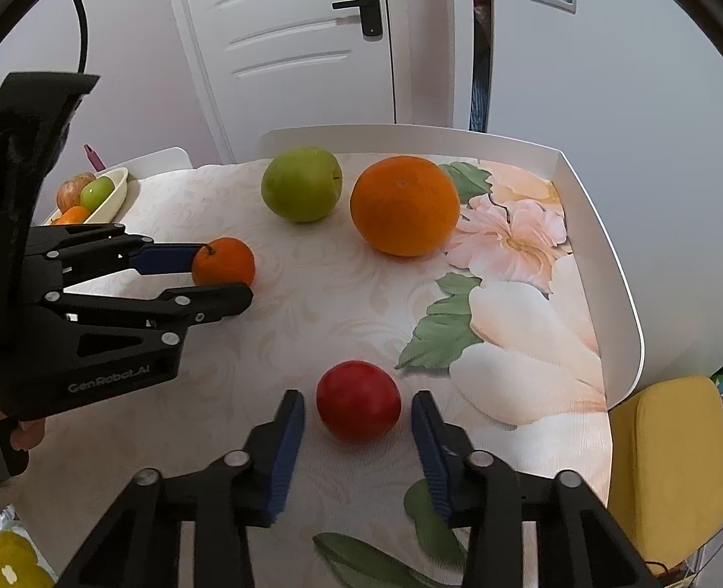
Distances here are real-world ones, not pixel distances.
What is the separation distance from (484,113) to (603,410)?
0.937 ft

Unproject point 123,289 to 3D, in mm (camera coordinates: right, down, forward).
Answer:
(-186, -8, 191)

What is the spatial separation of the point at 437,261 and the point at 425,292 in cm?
2.5

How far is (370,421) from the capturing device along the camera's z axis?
100 mm

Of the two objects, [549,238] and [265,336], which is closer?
[265,336]

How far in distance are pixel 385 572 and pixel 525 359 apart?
0.361ft

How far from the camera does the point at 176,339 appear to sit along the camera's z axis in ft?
0.331

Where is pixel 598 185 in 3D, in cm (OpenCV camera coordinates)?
(27.5, -13.4, 26.7)

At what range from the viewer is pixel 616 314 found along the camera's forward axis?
0.358 feet

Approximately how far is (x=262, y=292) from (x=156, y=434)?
99mm

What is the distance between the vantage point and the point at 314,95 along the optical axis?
3.188ft

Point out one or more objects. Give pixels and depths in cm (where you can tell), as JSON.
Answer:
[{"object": "yellow chair", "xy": [672, 461]}, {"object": "red apple", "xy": [359, 408], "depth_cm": 10.2}]

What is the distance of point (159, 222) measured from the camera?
243mm

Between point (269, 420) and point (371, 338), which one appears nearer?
point (269, 420)

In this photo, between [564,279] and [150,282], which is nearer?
[564,279]

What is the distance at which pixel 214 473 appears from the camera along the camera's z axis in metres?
0.063

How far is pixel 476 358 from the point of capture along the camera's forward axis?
133mm

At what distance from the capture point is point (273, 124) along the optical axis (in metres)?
1.099
